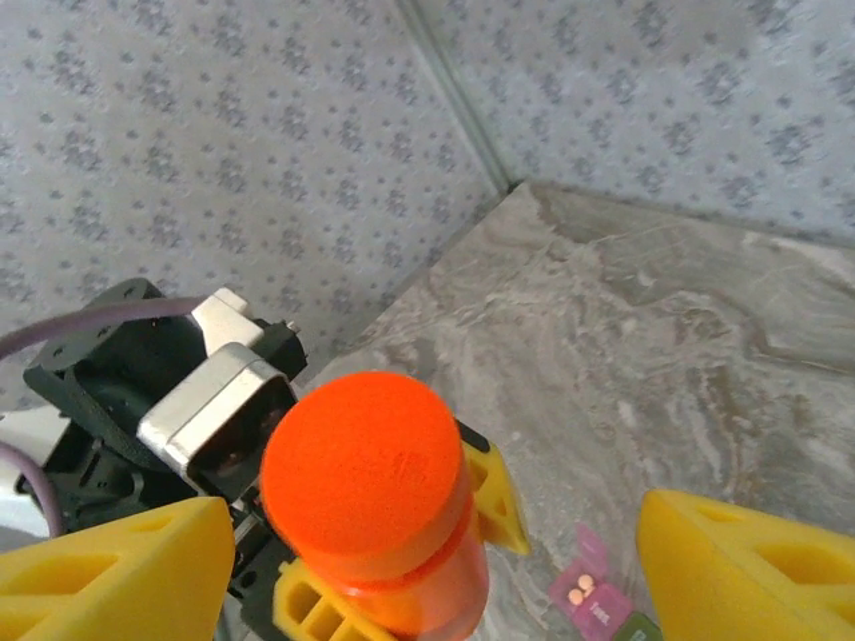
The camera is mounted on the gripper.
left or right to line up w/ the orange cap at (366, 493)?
left
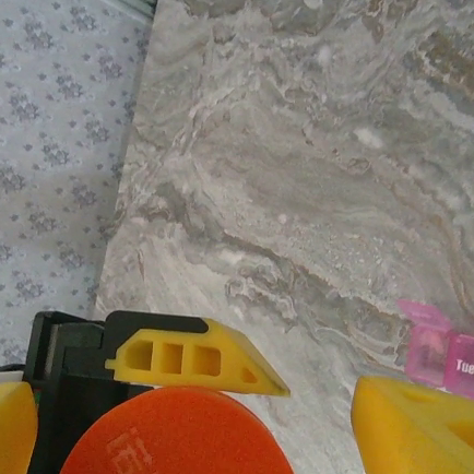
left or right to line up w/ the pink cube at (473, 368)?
right
